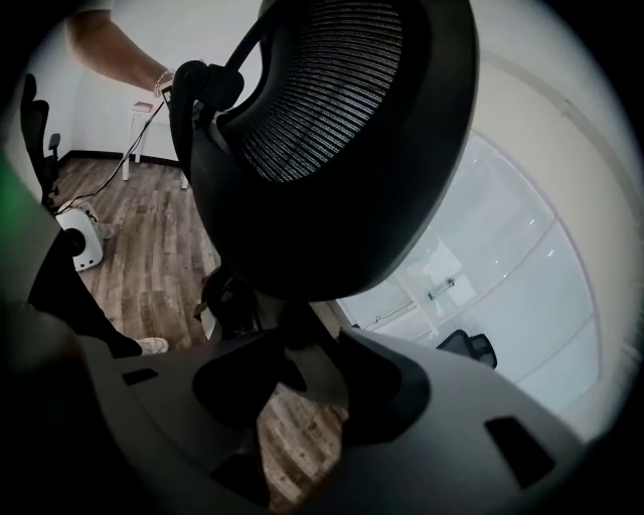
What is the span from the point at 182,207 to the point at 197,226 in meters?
0.319

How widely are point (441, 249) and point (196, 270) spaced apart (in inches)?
80.31

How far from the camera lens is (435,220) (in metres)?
1.160

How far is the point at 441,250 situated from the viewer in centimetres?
113.5

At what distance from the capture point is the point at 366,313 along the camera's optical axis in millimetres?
1452

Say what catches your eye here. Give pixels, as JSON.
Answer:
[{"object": "mesh backrest", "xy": [331, 102]}]

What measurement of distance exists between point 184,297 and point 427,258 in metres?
1.955

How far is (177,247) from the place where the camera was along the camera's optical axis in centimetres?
97.0

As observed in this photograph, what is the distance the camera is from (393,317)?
1.219m

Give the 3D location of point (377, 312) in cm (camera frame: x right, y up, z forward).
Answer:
(56.8, -53.7, 135.6)

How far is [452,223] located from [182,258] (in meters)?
2.259

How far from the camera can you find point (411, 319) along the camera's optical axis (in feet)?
3.658

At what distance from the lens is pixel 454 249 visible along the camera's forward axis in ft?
3.489

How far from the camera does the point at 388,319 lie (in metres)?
1.245

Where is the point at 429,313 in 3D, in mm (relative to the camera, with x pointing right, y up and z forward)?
(1022, -527, 1178)
